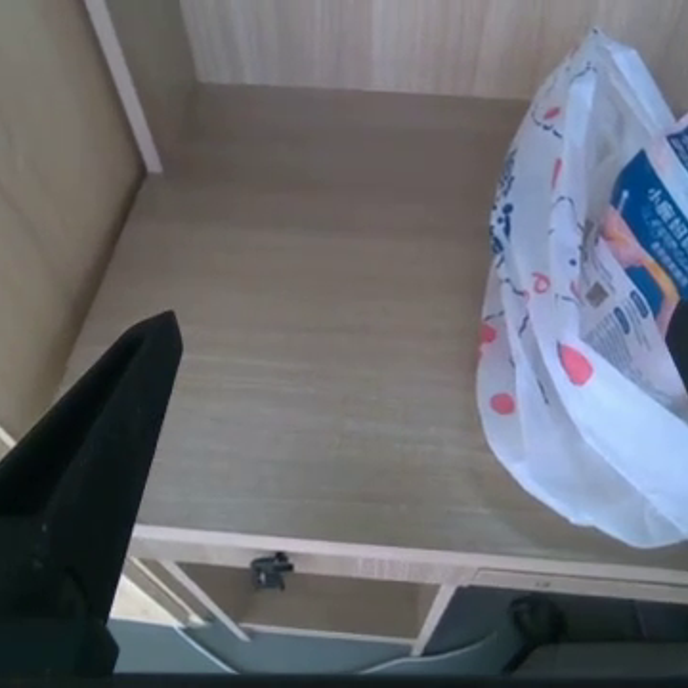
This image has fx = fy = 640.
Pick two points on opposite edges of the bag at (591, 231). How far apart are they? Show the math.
Real size ≈ 33.5 cm
Opposite edges: (580, 47), (611, 535)
Size in the image = √((611 - 580)² + (535 - 47)²) = 489 px
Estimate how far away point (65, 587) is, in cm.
8.4
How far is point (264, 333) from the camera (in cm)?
48.5
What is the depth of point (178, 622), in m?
0.930
